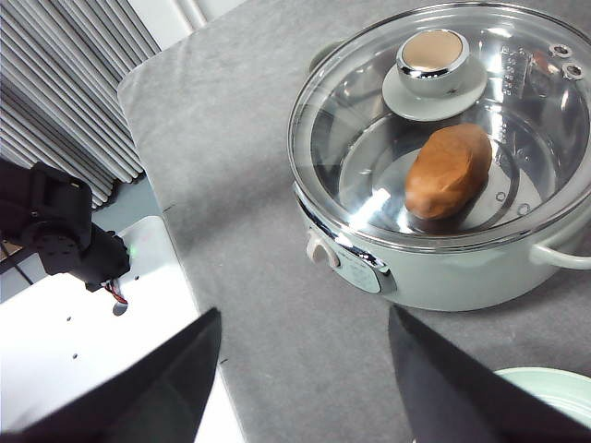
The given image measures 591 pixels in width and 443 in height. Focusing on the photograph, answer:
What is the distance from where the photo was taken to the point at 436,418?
0.09m

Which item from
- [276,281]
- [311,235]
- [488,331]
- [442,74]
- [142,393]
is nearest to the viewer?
[142,393]

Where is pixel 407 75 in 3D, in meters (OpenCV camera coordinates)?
(0.069, -0.096, 0.278)

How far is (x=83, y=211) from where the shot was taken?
0.44 meters

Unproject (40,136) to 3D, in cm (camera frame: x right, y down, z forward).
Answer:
(-85.8, -27.5, 136.8)

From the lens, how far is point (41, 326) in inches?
19.79

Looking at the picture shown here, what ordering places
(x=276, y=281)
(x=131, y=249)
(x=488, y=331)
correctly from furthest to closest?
(x=131, y=249), (x=276, y=281), (x=488, y=331)

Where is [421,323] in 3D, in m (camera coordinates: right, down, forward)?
(0.031, 0.028, 0.112)

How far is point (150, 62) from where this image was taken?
716 millimetres

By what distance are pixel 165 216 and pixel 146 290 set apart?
9.8 cm

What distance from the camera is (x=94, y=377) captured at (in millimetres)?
448

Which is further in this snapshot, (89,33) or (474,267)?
(89,33)

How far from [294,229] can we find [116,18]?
1.15 m

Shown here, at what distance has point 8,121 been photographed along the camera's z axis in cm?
128.1

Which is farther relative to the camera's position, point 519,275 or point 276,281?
point 276,281

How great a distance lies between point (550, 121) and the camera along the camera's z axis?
1.102 ft

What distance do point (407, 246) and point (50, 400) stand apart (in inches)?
16.59

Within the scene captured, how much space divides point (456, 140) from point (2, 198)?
1.285 ft

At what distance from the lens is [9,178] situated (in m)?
0.37

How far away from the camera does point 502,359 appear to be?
0.35 metres

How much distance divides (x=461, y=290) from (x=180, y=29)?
4.335 feet

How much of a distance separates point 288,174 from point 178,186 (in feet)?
0.50

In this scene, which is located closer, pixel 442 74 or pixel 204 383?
pixel 204 383
